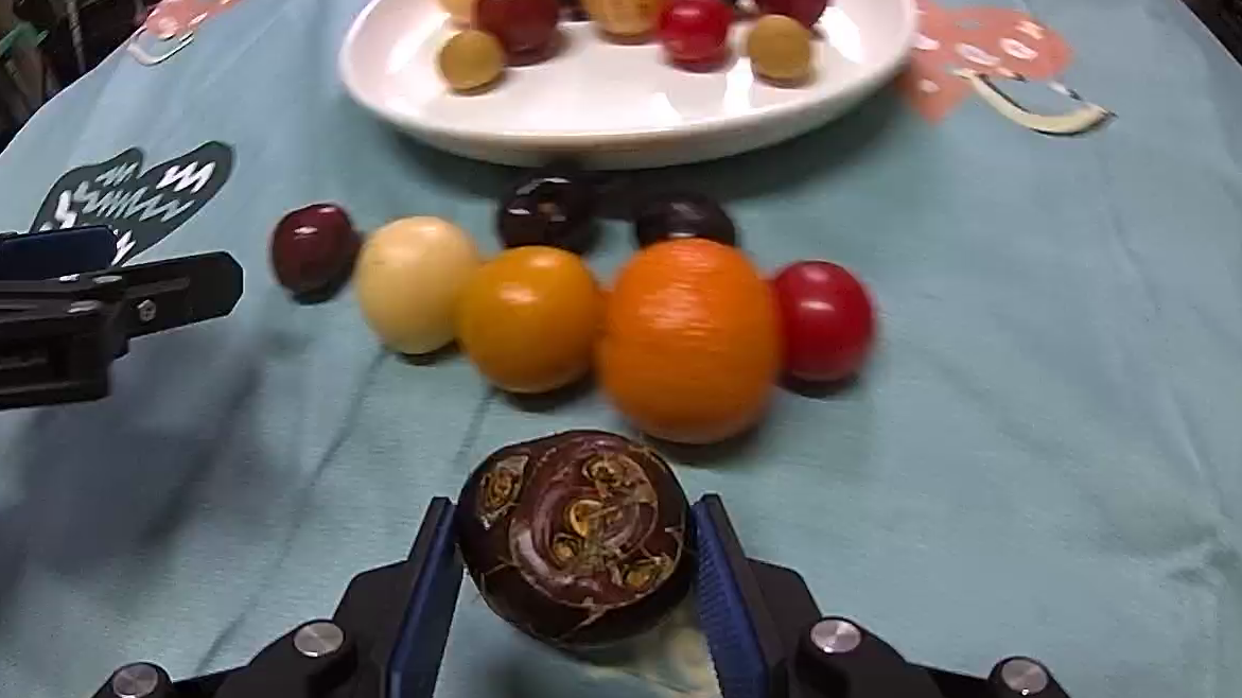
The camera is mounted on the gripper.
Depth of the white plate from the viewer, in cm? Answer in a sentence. The camera is 24.3 centimeters from the white plate.
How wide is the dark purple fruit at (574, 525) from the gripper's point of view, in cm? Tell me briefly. About 3.9 centimeters, judging by the image.
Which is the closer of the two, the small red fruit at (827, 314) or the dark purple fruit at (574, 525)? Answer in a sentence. The dark purple fruit is closest.
